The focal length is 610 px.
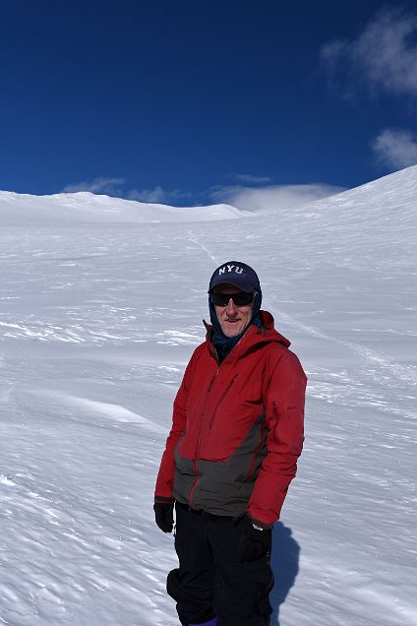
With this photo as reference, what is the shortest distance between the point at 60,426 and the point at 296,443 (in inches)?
147

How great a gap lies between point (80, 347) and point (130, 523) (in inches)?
277

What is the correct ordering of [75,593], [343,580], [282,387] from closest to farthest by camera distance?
[282,387] → [75,593] → [343,580]

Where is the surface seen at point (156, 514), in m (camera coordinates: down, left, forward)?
(0.86, 0.22, 2.58)

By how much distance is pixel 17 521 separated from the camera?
351 centimetres

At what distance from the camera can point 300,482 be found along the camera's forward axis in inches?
197

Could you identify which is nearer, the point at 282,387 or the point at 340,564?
the point at 282,387

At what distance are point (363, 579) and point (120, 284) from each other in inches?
647

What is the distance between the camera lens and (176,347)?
11161 millimetres

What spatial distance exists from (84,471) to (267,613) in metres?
2.49

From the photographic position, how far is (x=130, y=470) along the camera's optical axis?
470 centimetres

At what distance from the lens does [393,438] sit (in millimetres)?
6549

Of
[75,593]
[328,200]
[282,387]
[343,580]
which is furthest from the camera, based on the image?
[328,200]

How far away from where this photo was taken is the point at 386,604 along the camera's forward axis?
129 inches

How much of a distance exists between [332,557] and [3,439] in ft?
8.99

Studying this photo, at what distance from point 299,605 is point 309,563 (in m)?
0.46

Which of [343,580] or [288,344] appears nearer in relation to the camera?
[288,344]

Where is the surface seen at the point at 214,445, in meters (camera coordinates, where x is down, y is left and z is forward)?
(0.50, -0.02, 2.29)

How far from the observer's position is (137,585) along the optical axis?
3148 mm

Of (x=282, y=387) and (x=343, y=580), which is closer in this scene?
(x=282, y=387)

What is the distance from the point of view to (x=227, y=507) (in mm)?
2253

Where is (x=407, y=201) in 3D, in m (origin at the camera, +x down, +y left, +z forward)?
(-6.88, -12.31, 38.15)

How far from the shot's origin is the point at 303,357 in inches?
421
